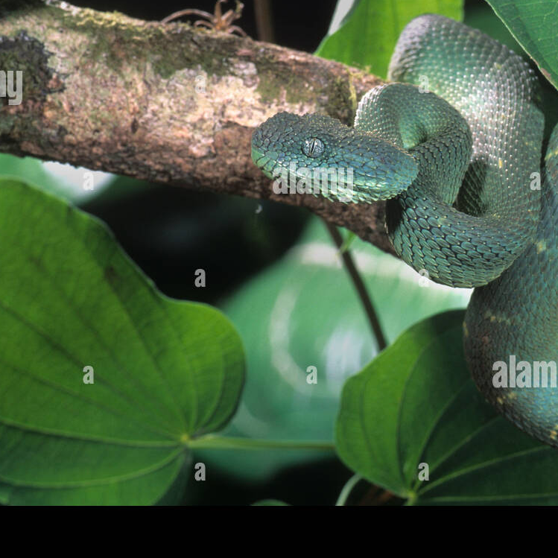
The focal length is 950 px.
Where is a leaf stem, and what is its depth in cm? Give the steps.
Pixel: (253, 444)
Endpoints: (187, 442), (332, 446)
Apparent span = sqrt((332 - 187)**2 + (446 - 442)**2) = 145 px
Physical span ~ 3.0 cm
Depth = focal length * physical span / apparent span = 950 * 3.0 / 145 = 19.7 cm
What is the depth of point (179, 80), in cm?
17.1
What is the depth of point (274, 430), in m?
0.256
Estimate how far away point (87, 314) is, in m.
0.183
